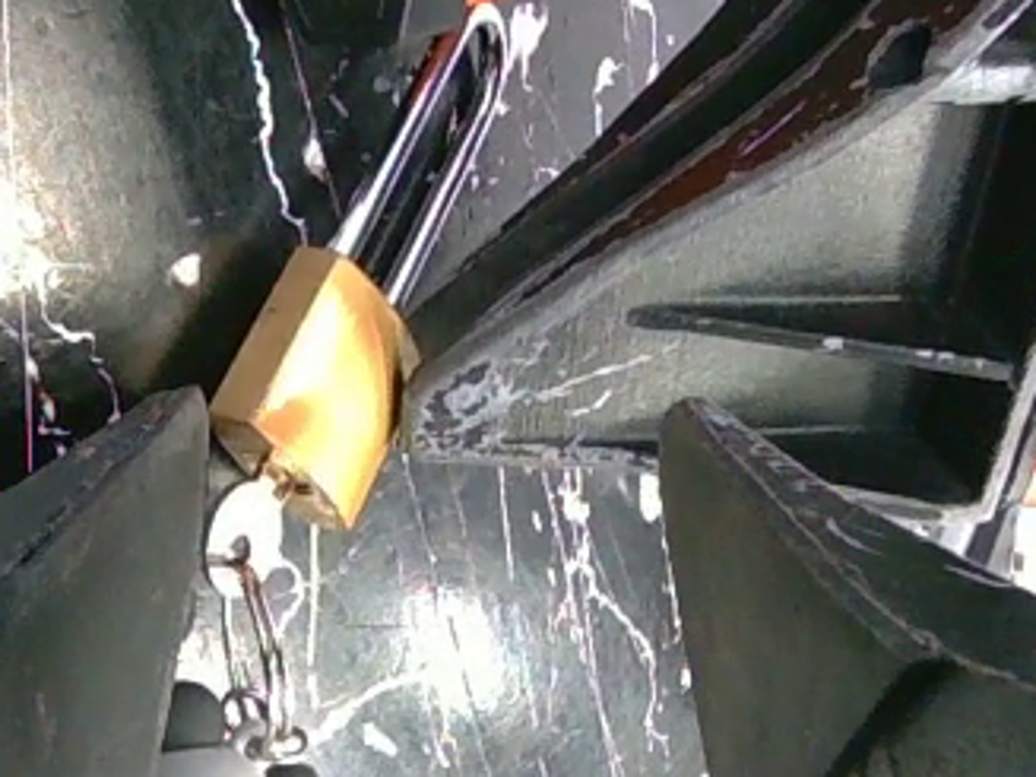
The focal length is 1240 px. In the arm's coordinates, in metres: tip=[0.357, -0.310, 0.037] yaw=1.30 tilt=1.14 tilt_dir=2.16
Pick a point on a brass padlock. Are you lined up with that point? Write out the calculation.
Brass padlock: at (305, 407)
Going straight down, the gripper lands at: (346, 414)
Offset right in the image ≈ -0.007 m
Offset up in the image ≈ 0.002 m
Image right, in the arm's axes = (cos(yaw), sin(yaw)) = (cos(1.30), sin(1.30)) = (0.267, 0.964)
Image up, in the arm's axes = (-sin(yaw), cos(yaw)) = (-0.964, 0.267)
Move = offset right * image right + offset up * image up = -0.007 * (0.267, 0.964) + 0.002 * (-0.964, 0.267) = (-0.004, -0.006) m
Goal = tip + move = (0.357, -0.310) + (-0.004, -0.006) = (0.353, -0.316) m
Distance to move = sqrt((-0.004)^2 + (-0.006)^2) = 0.007 m
Lined up (within 0.02 m)? 0.007 < 0.02, so yes
